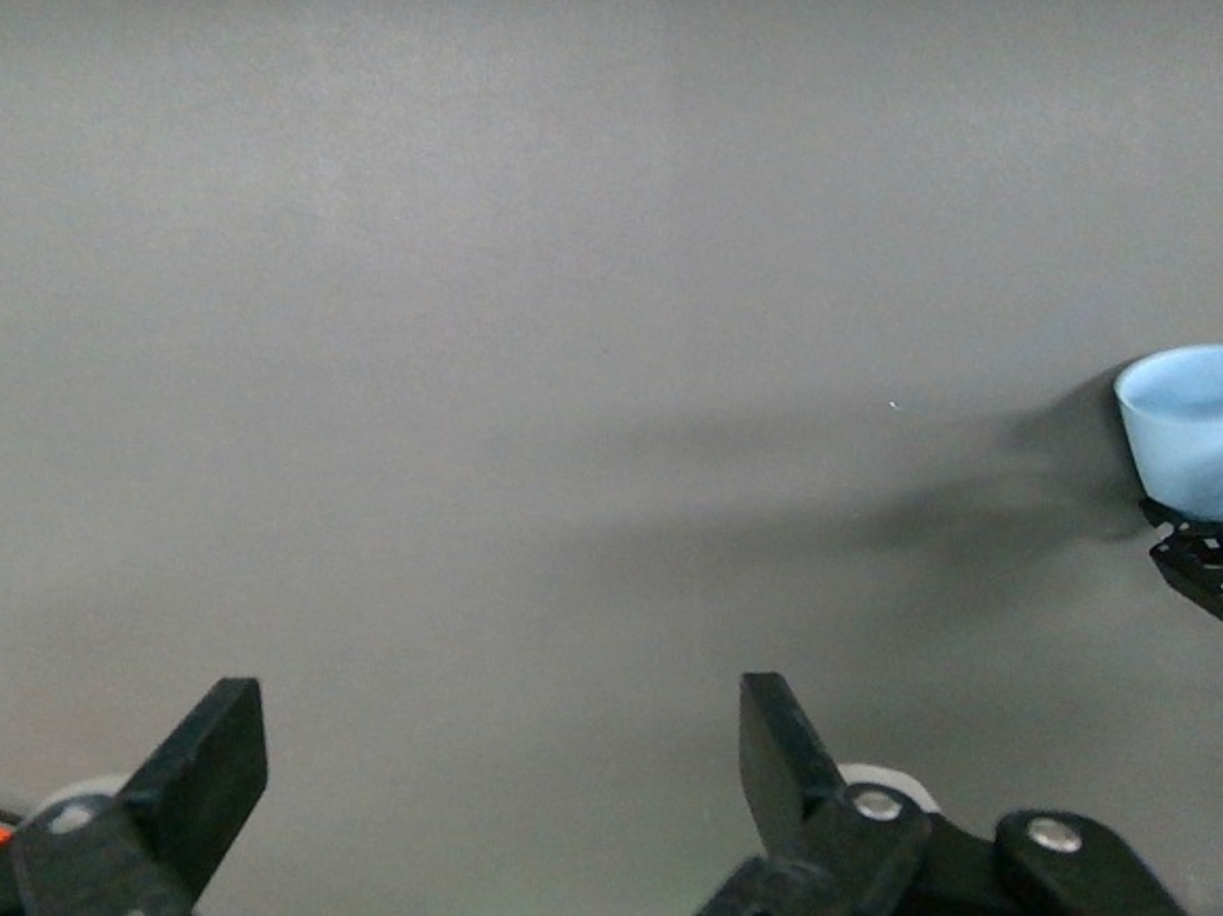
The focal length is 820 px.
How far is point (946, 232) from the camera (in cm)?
50.2
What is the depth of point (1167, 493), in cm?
50.2
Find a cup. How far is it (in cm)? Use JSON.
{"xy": [1169, 394], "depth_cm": 51.2}
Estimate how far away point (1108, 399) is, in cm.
52.3
